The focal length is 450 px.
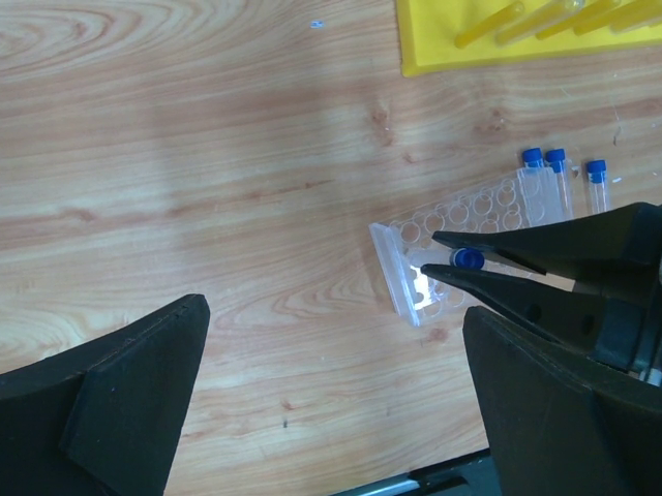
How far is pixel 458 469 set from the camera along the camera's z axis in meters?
0.381

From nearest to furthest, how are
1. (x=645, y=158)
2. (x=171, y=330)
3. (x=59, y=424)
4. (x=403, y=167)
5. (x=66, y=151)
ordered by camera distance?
(x=59, y=424), (x=171, y=330), (x=66, y=151), (x=403, y=167), (x=645, y=158)

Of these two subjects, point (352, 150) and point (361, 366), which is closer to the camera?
point (352, 150)

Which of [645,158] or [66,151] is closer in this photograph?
[66,151]

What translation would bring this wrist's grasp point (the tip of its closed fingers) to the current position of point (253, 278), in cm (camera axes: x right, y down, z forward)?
(-5.6, 0.2, 17.1)

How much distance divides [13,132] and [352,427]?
31.3 cm

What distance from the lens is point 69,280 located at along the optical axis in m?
0.296

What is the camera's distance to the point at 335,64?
307 mm

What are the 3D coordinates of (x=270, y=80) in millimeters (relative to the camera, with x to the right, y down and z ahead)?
(-41, -113, 301)

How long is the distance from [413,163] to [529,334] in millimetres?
234

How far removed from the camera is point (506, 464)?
11.0cm

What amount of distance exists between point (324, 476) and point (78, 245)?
0.836 ft

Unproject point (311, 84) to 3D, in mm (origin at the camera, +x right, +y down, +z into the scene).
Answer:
(-13, -112, 306)

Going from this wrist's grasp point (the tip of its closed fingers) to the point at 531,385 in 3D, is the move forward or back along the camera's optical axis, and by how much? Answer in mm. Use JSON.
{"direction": "back", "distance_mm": 52}

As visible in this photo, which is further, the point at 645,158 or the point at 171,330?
the point at 645,158

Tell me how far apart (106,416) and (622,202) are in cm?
41.3

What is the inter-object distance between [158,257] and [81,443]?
0.240 m

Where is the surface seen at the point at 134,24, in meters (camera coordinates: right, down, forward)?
(-0.123, -0.140, 0.279)

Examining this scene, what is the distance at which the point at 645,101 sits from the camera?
36.0 centimetres

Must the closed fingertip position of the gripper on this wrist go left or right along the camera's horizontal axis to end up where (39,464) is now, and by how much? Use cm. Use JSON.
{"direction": "left", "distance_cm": 4.6}

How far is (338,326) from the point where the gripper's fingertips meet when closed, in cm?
19.4

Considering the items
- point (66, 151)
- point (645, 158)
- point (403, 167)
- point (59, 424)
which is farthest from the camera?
point (645, 158)

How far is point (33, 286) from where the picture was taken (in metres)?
0.292

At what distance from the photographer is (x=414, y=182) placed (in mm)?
332

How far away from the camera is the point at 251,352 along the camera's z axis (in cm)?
32.9

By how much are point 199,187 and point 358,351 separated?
0.170m

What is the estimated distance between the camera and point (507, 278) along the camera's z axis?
0.204 meters
